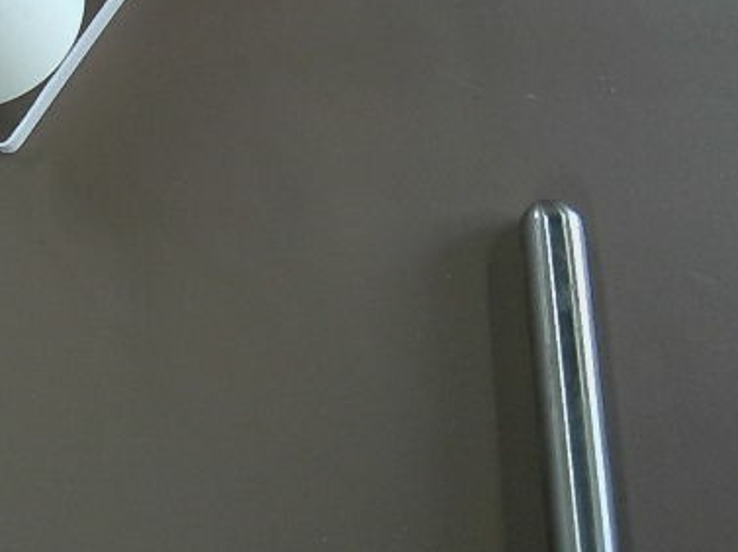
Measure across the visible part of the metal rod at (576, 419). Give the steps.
Physical size ≈ 2.3 cm
Opposite edges: (543, 423), (603, 417)
Size in pixels = sqrt((603 - 543)^2 + (423 - 417)^2) = 60 px
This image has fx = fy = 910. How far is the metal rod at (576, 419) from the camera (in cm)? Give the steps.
Depth = focal length * physical size / size in pixels = 910 * 2.3 / 60 = 34.9 cm
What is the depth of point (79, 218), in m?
0.373
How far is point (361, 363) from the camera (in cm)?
36.4
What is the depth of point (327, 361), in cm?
36.4
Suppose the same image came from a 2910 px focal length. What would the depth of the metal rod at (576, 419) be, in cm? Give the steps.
Depth = focal length * physical size / size in pixels = 2910 * 2.3 / 60 = 111.5 cm
